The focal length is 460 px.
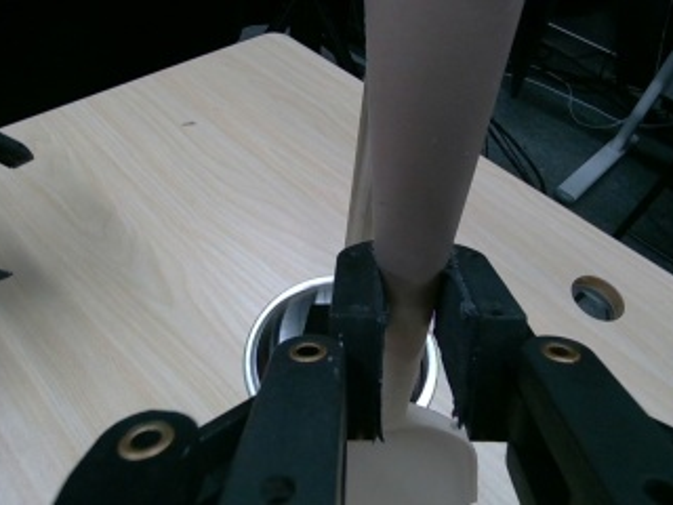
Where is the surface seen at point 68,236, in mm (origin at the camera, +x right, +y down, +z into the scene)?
(-245, -15, 435)

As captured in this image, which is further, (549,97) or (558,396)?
(549,97)

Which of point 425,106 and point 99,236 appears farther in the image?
point 99,236

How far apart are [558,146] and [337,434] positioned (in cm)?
156.8

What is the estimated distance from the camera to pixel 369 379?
0.078 m

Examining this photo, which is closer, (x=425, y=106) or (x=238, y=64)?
(x=425, y=106)

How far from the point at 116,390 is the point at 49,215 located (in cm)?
21.0

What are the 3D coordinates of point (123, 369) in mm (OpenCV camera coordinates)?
(-158, 87, 350)

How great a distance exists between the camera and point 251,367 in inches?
13.68

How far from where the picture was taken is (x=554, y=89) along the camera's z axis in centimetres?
165.3

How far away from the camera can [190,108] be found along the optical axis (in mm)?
585

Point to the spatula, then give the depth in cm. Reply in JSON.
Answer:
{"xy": [417, 190], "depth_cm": 7.3}

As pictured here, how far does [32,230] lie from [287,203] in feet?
0.769

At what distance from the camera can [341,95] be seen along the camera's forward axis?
0.615 m

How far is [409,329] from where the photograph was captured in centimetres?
10.0

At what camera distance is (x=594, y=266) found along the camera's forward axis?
1.405ft

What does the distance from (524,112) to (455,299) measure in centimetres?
165.6

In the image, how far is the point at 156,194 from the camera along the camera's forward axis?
475 millimetres
